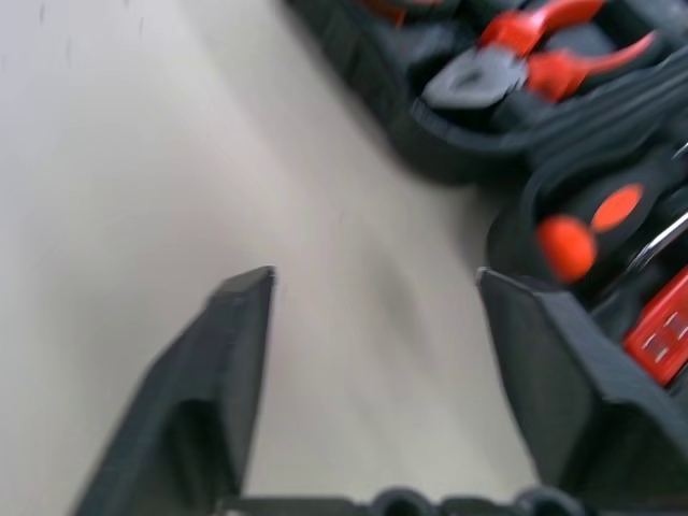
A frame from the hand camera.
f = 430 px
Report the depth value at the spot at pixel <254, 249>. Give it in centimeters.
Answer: 13.0
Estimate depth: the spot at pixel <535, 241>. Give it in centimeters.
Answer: 13.2
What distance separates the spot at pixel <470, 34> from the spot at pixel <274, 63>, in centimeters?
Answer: 8.1
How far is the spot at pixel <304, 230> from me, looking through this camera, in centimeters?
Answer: 13.7
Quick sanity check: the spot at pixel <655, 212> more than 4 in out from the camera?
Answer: Yes
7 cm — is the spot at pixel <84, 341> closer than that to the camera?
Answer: No
